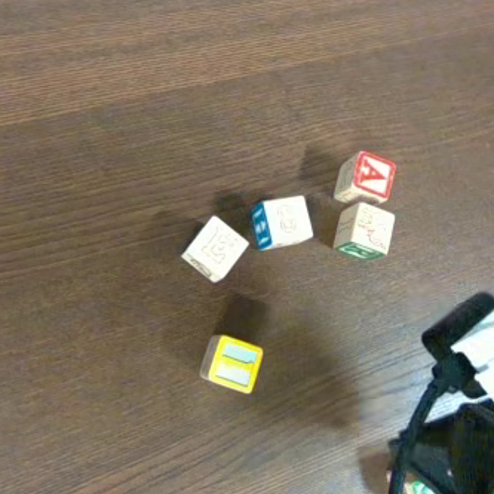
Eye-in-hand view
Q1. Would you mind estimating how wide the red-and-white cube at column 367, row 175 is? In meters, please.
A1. Somewhere near 0.039 meters.

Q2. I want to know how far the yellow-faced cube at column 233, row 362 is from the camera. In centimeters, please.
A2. 30.6 centimeters or so.

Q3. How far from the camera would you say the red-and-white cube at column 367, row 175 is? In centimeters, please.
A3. That's 34.9 centimeters.

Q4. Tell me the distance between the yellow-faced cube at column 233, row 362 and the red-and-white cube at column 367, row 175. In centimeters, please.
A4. Roughly 16.6 centimeters in a straight line.

